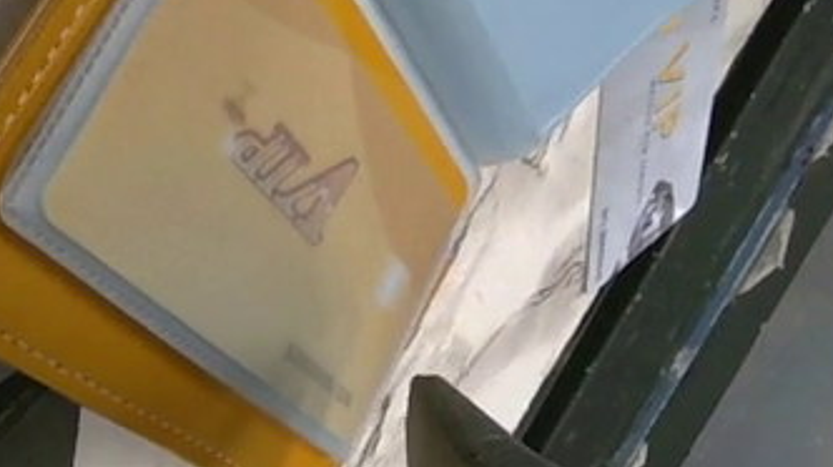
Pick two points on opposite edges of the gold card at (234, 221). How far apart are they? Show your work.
Physical size ≈ 5.7 cm
Endpoints: (160, 334), (368, 21)
Size in pixels = √((368 - 160)² + (334 - 21)²) = 376 px
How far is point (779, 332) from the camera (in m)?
0.411
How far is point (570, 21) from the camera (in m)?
0.170
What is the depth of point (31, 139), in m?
0.112
